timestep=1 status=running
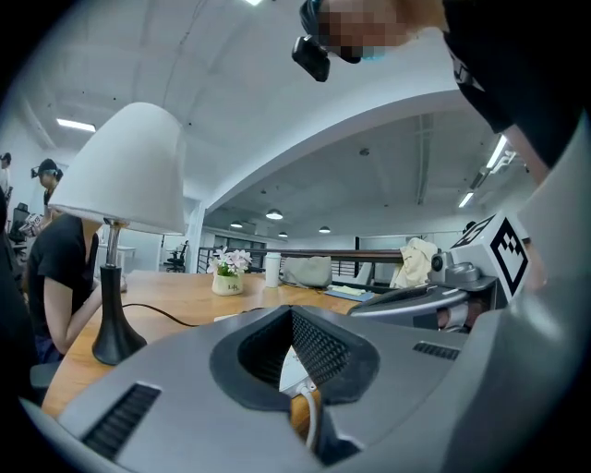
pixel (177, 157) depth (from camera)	0.15 m
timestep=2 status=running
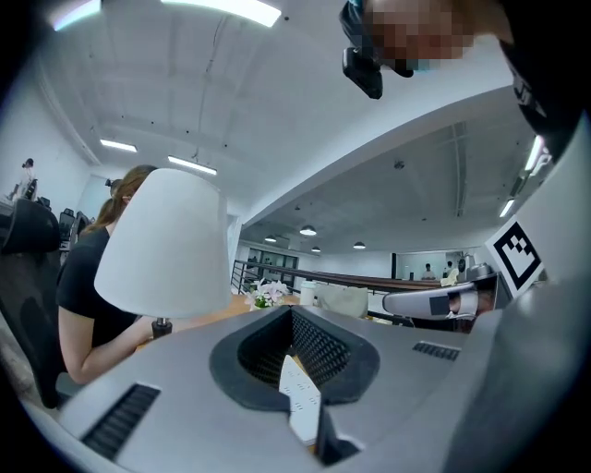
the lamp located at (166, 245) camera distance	0.12 m
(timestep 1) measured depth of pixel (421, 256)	0.53 m
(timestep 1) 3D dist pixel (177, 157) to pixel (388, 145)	3.15 m
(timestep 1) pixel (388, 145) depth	2.03 m
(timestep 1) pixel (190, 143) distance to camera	2.86 m
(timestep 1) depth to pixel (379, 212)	4.88 m
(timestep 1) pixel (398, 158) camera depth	2.27 m
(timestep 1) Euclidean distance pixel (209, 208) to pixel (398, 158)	4.90 m
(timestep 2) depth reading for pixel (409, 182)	2.35 m
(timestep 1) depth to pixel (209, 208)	3.66 m
